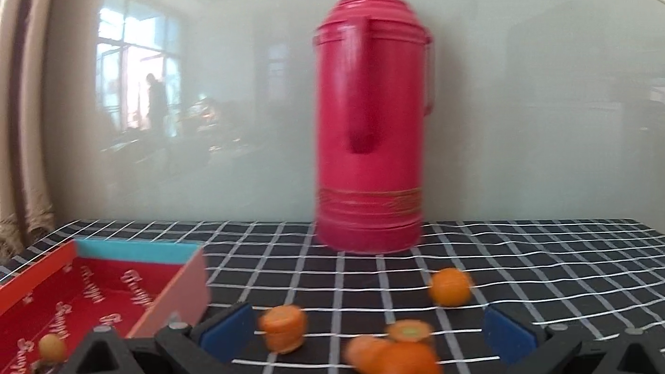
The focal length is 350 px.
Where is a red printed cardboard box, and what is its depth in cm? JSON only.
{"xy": [95, 294], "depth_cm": 27.7}
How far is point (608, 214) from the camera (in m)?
0.600
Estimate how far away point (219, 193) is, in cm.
54.0
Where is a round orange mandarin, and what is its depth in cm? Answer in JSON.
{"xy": [409, 372], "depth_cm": 18.6}
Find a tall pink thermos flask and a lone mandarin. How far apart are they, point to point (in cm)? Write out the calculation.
Tall pink thermos flask: pixel (373, 115), depth ~ 37.7 cm
Lone mandarin: pixel (451, 286), depth ~ 30.3 cm
Difference in the image plane ~ 18.8 cm
Depth difference = 37.7 - 30.3 = 7.4 cm
Straight-line distance = sqrt(difference in the image plane**2 + depth difference**2) = sqrt(18.8**2 + 7.4**2) = 20.2 cm
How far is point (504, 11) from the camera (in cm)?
48.6
